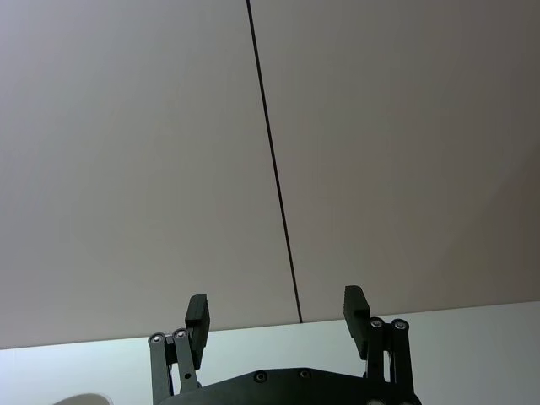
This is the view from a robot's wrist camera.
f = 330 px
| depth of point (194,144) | 48.8 cm. |
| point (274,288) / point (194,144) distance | 26.1 cm. |
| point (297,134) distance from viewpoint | 47.0 cm. |
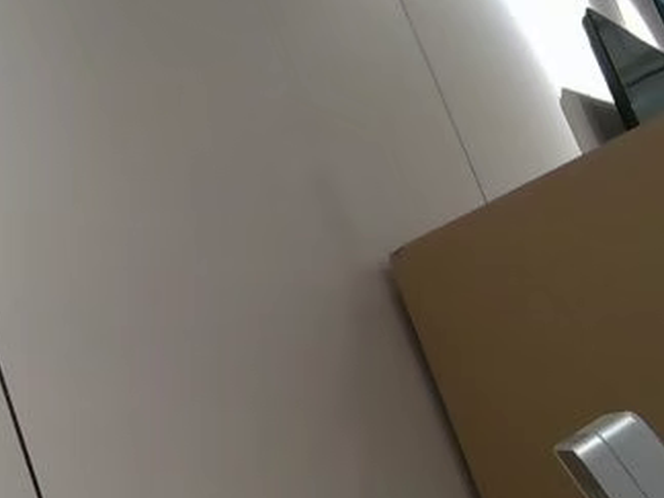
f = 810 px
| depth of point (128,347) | 68.2 cm. |
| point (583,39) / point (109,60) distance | 167.2 cm. |
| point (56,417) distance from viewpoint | 60.3 cm. |
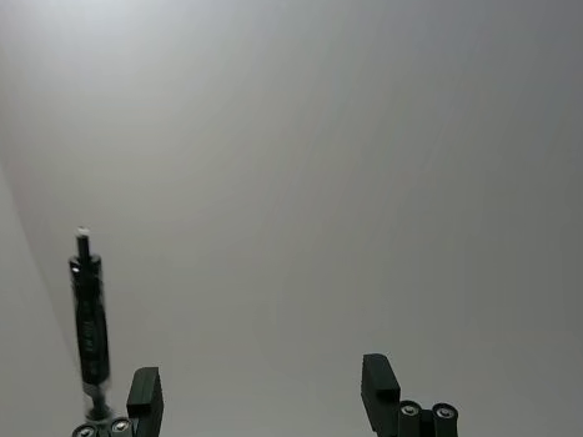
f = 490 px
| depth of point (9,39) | 71.6 cm. |
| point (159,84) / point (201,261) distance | 24.5 cm. |
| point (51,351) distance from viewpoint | 87.4 cm. |
